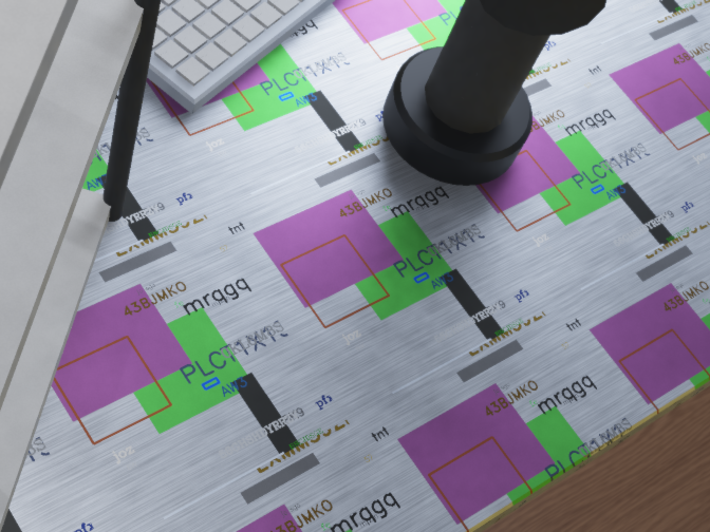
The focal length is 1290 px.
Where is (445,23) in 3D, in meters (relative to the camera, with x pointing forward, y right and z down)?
(0.944, 0.066, -0.178)

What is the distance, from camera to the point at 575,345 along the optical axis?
824mm

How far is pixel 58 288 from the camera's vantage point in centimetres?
73.4

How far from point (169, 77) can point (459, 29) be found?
0.627 ft

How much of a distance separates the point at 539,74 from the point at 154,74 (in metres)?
0.28

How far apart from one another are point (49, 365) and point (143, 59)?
0.587 feet

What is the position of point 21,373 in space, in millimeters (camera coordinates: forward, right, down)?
(701, -183, 59)

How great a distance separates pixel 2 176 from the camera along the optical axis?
367 mm

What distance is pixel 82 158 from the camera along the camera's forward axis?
57.3 cm

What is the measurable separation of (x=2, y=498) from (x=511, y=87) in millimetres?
396

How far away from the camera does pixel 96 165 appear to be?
2.637 ft

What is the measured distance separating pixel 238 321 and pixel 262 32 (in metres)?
0.22

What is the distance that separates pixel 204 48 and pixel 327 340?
0.22 m

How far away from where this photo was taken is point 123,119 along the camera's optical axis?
0.70 meters

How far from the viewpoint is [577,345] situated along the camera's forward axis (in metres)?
0.82

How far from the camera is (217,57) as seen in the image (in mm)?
851

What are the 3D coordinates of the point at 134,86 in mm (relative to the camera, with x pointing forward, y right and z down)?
(676, -116, -95)

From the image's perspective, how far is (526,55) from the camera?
787mm
